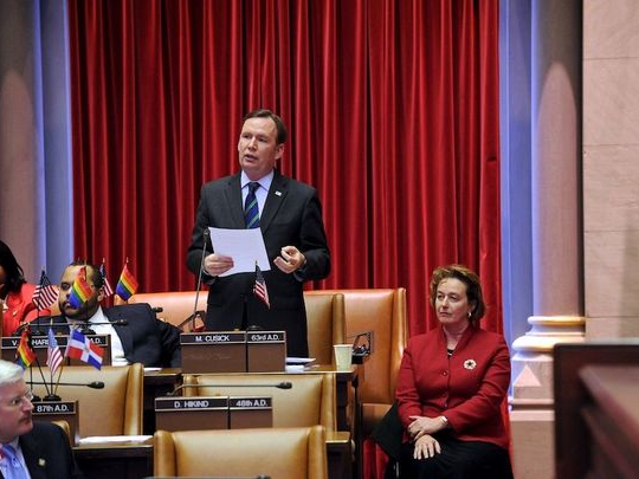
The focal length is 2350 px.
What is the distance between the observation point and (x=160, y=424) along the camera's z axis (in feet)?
24.2

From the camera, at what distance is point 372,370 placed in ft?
38.6

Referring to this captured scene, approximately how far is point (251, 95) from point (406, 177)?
103cm

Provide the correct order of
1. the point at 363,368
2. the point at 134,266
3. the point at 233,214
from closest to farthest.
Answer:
1. the point at 233,214
2. the point at 363,368
3. the point at 134,266

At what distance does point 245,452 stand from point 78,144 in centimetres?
772

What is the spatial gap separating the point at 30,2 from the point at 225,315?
13.7 feet

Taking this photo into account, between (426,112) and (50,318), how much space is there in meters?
3.65

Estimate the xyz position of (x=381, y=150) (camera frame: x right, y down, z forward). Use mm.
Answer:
(358, -511, 13498)

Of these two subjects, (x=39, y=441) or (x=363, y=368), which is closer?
(x=39, y=441)

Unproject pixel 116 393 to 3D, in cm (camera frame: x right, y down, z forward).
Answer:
(-72, 55, 833)

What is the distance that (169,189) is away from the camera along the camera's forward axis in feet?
45.9

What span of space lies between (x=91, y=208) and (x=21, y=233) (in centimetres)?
96

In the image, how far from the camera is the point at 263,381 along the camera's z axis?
8.11m

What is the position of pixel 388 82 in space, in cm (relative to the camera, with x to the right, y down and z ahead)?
(40, -91, 1349)

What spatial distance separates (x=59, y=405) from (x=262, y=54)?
20.8ft

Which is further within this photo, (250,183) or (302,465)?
(250,183)

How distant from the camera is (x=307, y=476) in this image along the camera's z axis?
638 centimetres

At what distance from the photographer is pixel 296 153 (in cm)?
1369

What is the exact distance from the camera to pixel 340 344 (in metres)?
10.00

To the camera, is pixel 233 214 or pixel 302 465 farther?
pixel 233 214

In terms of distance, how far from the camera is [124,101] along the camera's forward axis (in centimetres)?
1376

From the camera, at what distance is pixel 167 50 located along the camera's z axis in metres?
13.9

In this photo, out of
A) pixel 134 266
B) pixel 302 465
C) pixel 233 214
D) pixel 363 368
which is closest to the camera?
pixel 302 465
